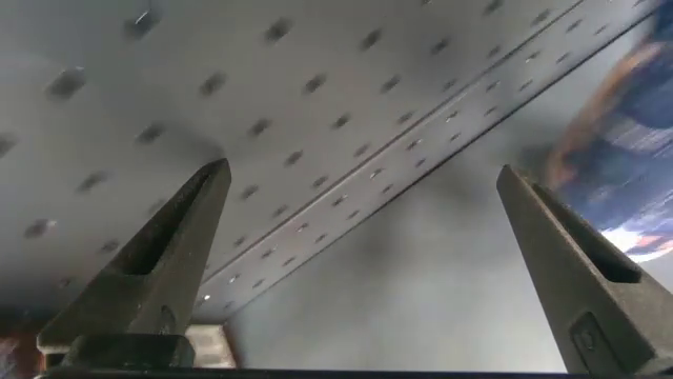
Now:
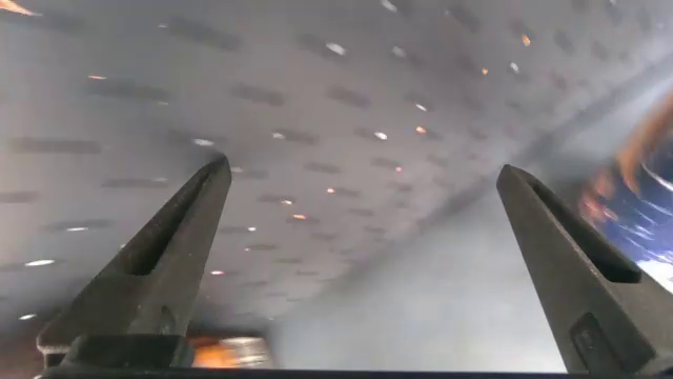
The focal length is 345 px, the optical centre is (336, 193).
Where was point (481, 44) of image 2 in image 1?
out of view
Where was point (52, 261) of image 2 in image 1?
out of view
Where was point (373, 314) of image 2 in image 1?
[346, 302]
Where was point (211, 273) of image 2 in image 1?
hidden
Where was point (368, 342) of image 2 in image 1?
[340, 333]
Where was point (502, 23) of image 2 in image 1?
out of view
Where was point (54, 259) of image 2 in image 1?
out of view
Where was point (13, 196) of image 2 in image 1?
out of view
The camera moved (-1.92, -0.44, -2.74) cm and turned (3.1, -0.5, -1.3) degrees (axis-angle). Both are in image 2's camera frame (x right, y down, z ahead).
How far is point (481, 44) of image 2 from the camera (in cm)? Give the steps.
Match in image 1: out of view, so can't triangulate
Depth ≈ 13.3 cm
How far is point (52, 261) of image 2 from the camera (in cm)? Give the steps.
Match in image 1: out of view, so can't triangulate
Depth ≈ 11.9 cm
